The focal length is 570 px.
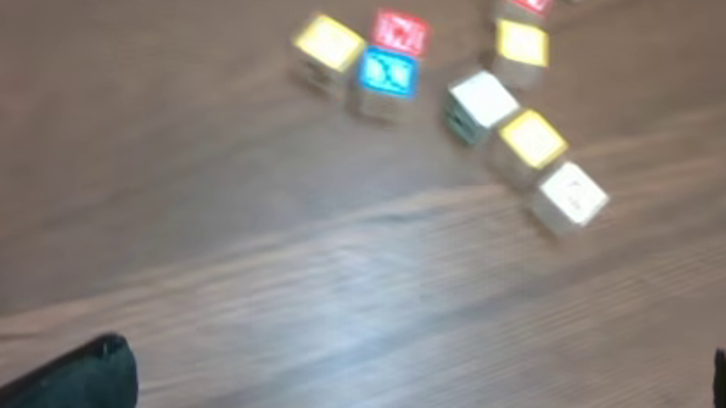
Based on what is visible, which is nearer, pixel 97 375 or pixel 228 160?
pixel 97 375

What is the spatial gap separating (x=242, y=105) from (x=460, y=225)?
15.0cm

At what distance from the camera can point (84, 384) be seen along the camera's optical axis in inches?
3.45

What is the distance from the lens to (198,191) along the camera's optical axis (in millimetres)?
327

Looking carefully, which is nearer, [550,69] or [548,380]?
[548,380]

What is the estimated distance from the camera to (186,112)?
34.3cm

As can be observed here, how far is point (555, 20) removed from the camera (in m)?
0.406

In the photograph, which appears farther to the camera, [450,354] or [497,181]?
[497,181]

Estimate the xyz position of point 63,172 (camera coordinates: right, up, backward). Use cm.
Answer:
(-16.0, 1.8, -32.2)

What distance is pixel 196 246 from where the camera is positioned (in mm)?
317

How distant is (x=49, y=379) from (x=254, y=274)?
9.25 inches

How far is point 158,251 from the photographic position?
314mm

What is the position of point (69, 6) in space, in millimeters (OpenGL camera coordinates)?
(-178, 121, -357)

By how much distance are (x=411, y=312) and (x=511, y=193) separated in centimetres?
10.0

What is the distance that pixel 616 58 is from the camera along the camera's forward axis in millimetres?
401

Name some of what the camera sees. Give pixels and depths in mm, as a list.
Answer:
- cream block [480,104]: 338 mm

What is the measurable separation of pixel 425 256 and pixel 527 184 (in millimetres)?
84

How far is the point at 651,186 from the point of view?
36.5cm
